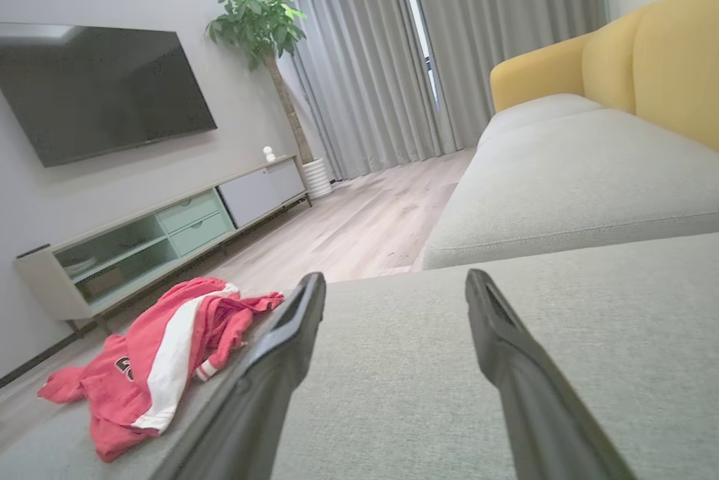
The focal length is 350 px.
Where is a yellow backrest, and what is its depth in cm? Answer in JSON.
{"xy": [714, 78], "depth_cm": 67.5}
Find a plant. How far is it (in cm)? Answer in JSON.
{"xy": [257, 8], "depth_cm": 270.3}
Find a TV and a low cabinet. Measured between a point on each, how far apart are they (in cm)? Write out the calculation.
TV: at (87, 78), depth ≈ 190.7 cm
Low cabinet: at (150, 248), depth ≈ 205.5 cm
Gap across the image ≈ 101.0 cm
Depth gap = 205.5 − 190.7 = 14.8 cm
Distance = √(gap across the image² + depth gap²) = √(101.0² + 14.8²) = 102.1 cm
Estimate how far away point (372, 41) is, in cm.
338.1
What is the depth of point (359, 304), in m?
0.42
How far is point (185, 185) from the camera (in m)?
2.49
